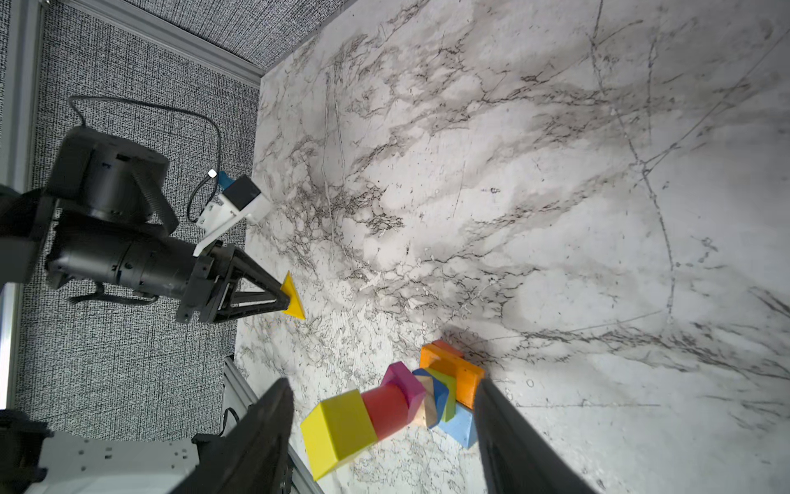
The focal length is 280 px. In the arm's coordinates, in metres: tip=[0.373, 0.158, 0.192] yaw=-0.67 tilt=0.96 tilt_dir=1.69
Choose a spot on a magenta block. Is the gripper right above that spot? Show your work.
Magenta block: at (399, 376)
Where the gripper would land: (540, 330)
Offset right in the picture ≈ -0.075 m
Offset up in the picture ≈ -0.030 m
Picture right, in the arm's axes = (cos(yaw), sin(yaw)) = (cos(-0.67), sin(-0.67)) = (0.784, -0.621)
Picture up, in the arm's axes = (-sin(yaw), cos(yaw)) = (0.621, 0.784)
Move = offset right × picture right + offset up × picture up = -0.075 × (0.784, -0.621) + (-0.030) × (0.621, 0.784) = (-0.077, 0.023) m
New position = tip + move = (0.373, 0.158) + (-0.077, 0.023) = (0.296, 0.181) m
Length of the move = √((-0.077)² + 0.023²) = 0.080 m
Lined up (within 0.02 m)? 0.080 ≥ 0.02, so no
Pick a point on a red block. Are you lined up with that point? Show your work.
Red block: at (385, 400)
Where the gripper would land: (540, 330)
Offset right in the picture ≈ -0.071 m
Offset up in the picture ≈ -0.039 m
Picture right, in the arm's axes = (cos(yaw), sin(yaw)) = (cos(-0.67), sin(-0.67)) = (0.784, -0.621)
Picture up, in the arm's axes = (-sin(yaw), cos(yaw)) = (0.621, 0.784)
Move = offset right × picture right + offset up × picture up = -0.071 × (0.784, -0.621) + (-0.039) × (0.621, 0.784) = (-0.080, 0.014) m
New position = tip + move = (0.373, 0.158) + (-0.080, 0.014) = (0.293, 0.172) m
Length of the move = √((-0.080)² + 0.014²) = 0.081 m
Lined up (within 0.02 m)? 0.081 ≥ 0.02, so no
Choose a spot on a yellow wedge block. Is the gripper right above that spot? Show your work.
Yellow wedge block: at (294, 309)
Where the gripper would land: (540, 330)
Offset right in the picture ≈ -0.249 m
Offset up in the picture ≈ 0.005 m
Picture right, in the arm's axes = (cos(yaw), sin(yaw)) = (cos(-0.67), sin(-0.67)) = (0.784, -0.621)
Picture up, in the arm's axes = (-sin(yaw), cos(yaw)) = (0.621, 0.784)
Move = offset right × picture right + offset up × picture up = -0.249 × (0.784, -0.621) + 0.005 × (0.621, 0.784) = (-0.192, 0.159) m
New position = tip + move = (0.373, 0.158) + (-0.192, 0.159) = (0.181, 0.317) m
Length of the move = √((-0.192)² + 0.159²) = 0.249 m
Lined up (within 0.02 m)? 0.249 ≥ 0.02, so no
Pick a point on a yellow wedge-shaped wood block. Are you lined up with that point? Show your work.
Yellow wedge-shaped wood block: at (338, 433)
Where the gripper would land: (540, 330)
Offset right in the picture ≈ -0.065 m
Offset up in the picture ≈ -0.043 m
Picture right, in the arm's axes = (cos(yaw), sin(yaw)) = (cos(-0.67), sin(-0.67)) = (0.784, -0.621)
Picture up, in the arm's axes = (-sin(yaw), cos(yaw)) = (0.621, 0.784)
Move = offset right × picture right + offset up × picture up = -0.065 × (0.784, -0.621) + (-0.043) × (0.621, 0.784) = (-0.078, 0.007) m
New position = tip + move = (0.373, 0.158) + (-0.078, 0.007) = (0.295, 0.165) m
Length of the move = √((-0.078)² + 0.007²) = 0.078 m
Lined up (within 0.02 m)? 0.078 ≥ 0.02, so no
